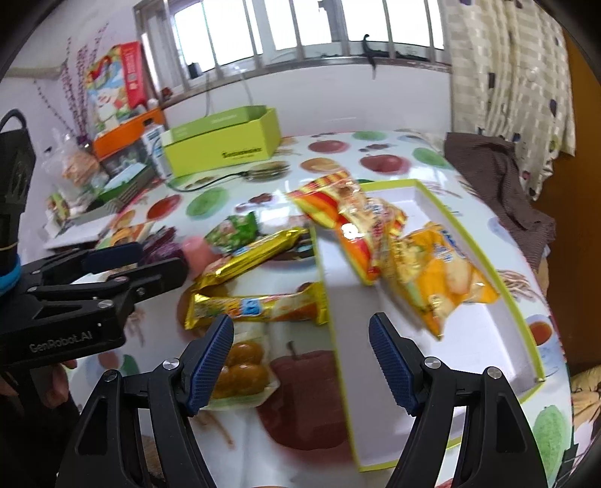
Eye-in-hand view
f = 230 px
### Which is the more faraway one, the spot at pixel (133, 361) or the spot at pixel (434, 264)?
The spot at pixel (133, 361)

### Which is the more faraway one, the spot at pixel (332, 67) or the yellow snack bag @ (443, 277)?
The spot at pixel (332, 67)

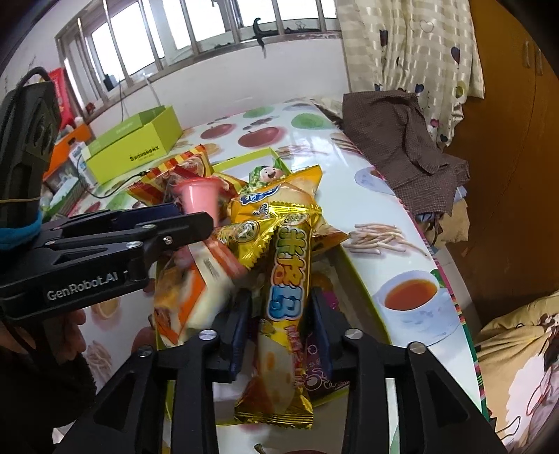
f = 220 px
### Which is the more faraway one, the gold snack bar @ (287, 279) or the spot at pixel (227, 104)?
The spot at pixel (227, 104)

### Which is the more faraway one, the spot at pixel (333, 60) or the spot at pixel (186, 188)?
The spot at pixel (333, 60)

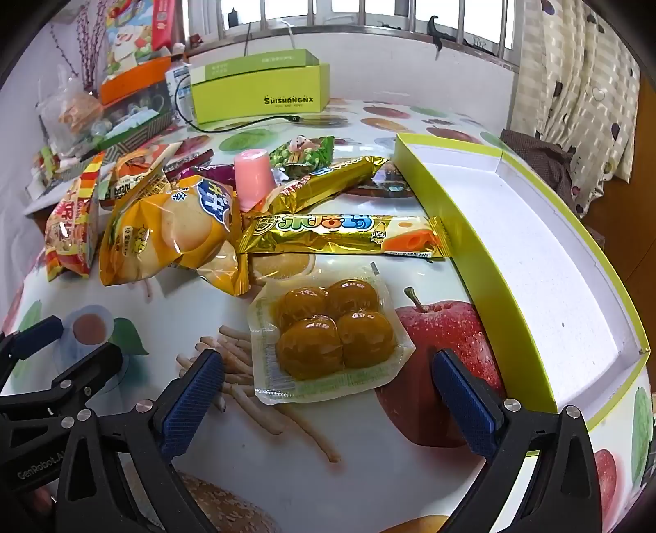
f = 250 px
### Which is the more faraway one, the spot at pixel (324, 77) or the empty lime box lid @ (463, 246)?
The spot at pixel (324, 77)

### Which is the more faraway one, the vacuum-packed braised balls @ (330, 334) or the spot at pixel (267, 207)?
The spot at pixel (267, 207)

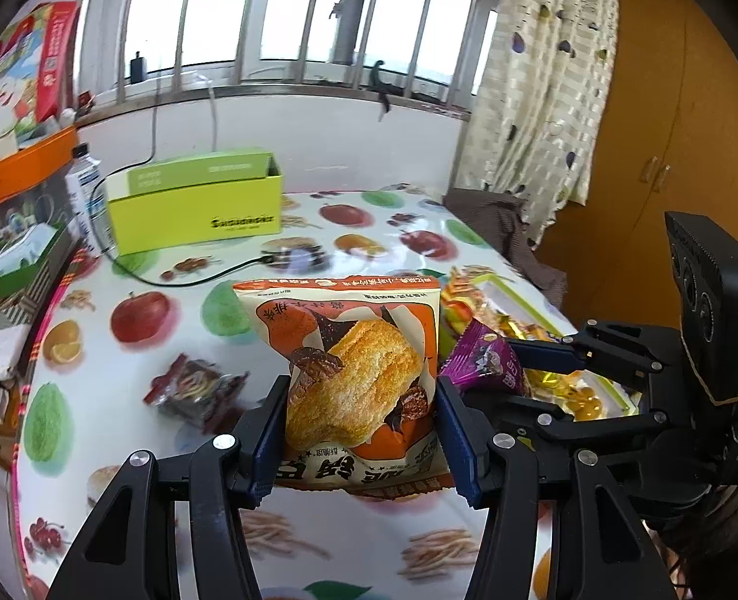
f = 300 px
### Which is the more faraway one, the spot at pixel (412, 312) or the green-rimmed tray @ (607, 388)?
The green-rimmed tray @ (607, 388)

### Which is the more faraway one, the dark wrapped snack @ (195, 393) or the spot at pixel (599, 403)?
The spot at pixel (599, 403)

